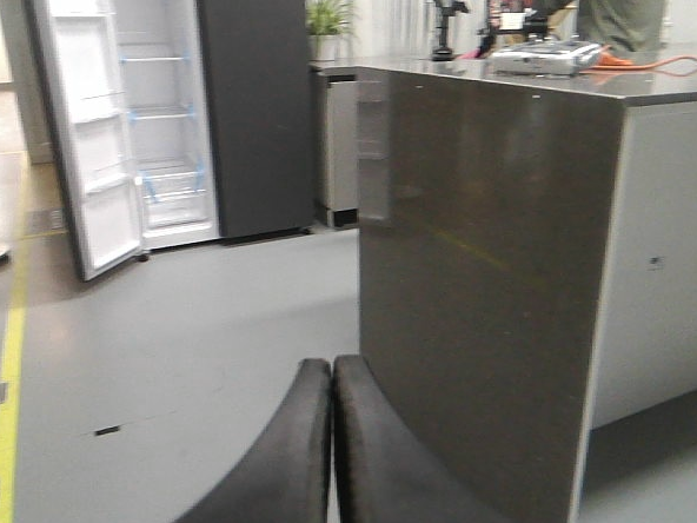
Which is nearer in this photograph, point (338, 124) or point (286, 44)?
point (286, 44)

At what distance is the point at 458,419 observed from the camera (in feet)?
4.44

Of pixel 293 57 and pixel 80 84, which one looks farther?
pixel 293 57

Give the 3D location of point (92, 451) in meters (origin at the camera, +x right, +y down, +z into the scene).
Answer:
(-0.653, 0.484, 1.495)

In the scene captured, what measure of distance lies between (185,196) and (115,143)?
18.57 inches

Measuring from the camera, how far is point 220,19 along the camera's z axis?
2493 millimetres

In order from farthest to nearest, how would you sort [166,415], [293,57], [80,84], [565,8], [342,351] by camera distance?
[293,57], [565,8], [80,84], [342,351], [166,415]

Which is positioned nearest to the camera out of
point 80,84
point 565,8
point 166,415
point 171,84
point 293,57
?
point 166,415

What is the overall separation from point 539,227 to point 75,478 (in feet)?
3.94

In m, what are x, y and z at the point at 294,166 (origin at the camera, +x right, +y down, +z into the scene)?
(-0.268, -0.475, 2.880)

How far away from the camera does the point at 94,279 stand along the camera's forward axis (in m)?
2.49

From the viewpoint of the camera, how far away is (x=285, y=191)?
290.6cm

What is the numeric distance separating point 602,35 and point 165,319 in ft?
6.39

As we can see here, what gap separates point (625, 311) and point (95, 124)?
199.4cm

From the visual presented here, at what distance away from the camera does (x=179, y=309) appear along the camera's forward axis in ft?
7.32

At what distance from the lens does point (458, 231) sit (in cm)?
120.1

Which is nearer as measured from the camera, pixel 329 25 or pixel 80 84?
pixel 80 84

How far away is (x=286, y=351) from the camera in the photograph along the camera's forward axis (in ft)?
6.35

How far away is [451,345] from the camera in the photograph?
1315mm

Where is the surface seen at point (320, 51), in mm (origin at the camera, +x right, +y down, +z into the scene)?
(-152, -1150, 3140)

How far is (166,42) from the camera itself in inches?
116.03

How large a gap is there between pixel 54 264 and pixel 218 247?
742mm

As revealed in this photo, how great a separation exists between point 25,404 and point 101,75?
4.328ft
